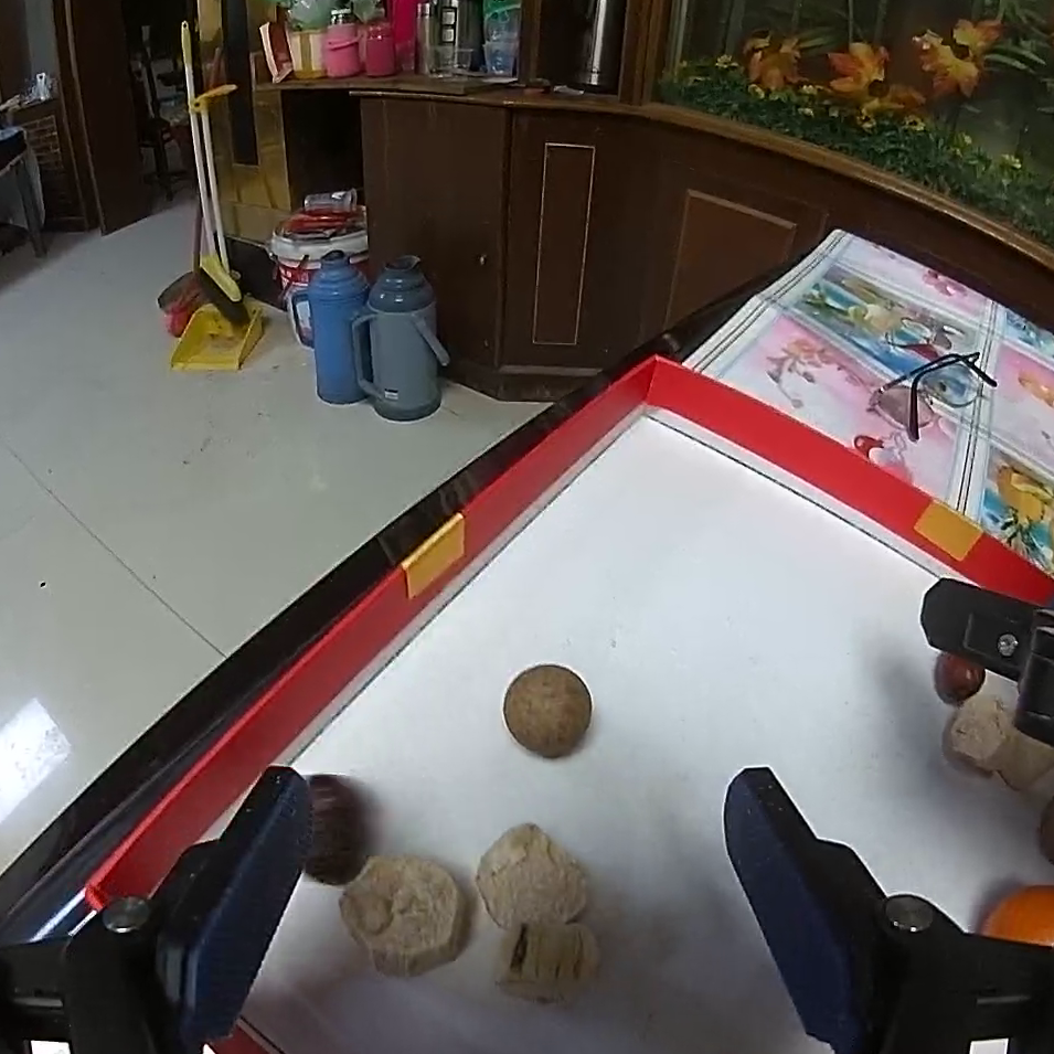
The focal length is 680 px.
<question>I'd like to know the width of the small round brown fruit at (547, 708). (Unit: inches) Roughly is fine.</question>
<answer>1 inch</answer>
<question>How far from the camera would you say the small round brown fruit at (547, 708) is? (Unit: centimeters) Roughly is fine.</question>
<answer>16 centimeters</answer>
